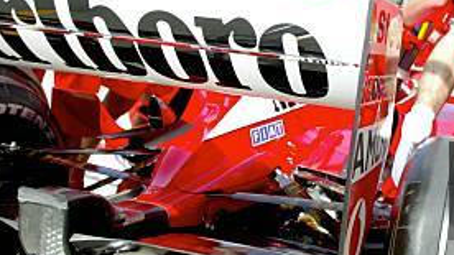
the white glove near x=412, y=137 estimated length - 205 millimeters
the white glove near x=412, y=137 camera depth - 2213 millimeters
